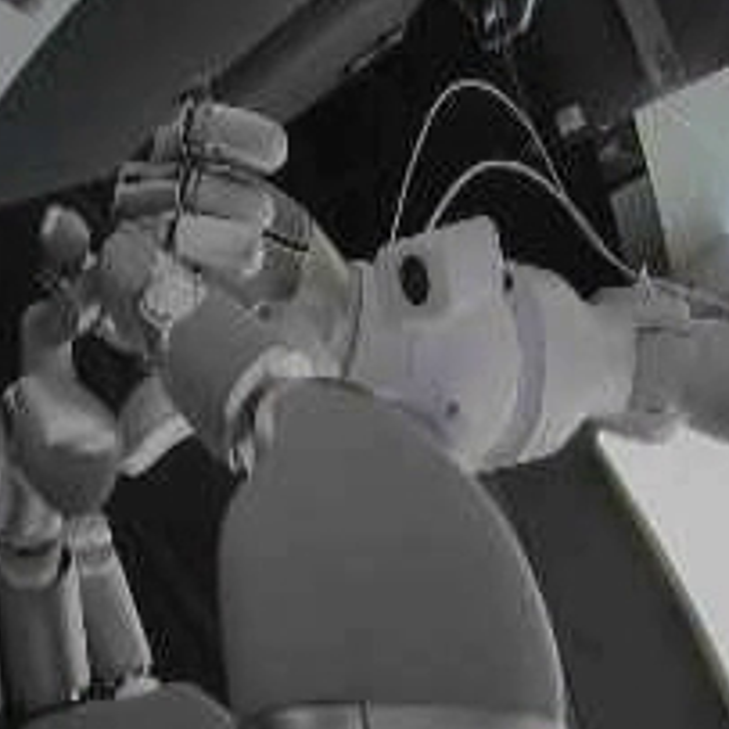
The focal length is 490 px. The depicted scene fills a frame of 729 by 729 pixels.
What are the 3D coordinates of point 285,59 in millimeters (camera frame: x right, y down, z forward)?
(-126, -494, 925)

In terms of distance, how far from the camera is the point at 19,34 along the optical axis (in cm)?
19.8

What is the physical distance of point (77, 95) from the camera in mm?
343

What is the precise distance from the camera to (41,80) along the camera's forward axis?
27.4 centimetres

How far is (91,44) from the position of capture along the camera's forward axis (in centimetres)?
29.3

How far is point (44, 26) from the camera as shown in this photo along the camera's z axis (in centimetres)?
21.4

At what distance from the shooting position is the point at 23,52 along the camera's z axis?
0.214 meters

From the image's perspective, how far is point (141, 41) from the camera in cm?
35.8

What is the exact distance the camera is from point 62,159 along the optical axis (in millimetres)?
450

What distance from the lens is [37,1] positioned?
0.505ft
